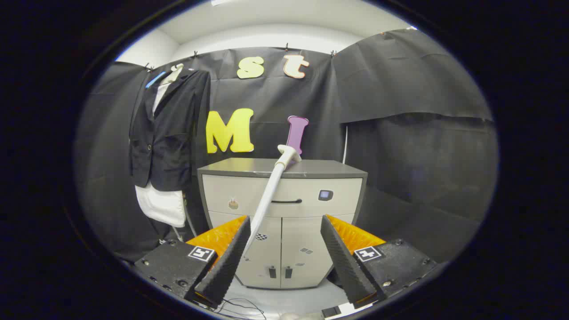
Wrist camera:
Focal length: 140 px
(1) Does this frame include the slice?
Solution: No
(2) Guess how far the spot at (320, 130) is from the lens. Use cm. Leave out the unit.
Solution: 90.2
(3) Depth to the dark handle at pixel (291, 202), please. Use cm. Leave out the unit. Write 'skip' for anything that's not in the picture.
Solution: 37.4
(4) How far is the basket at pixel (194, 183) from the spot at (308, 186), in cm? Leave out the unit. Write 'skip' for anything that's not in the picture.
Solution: skip
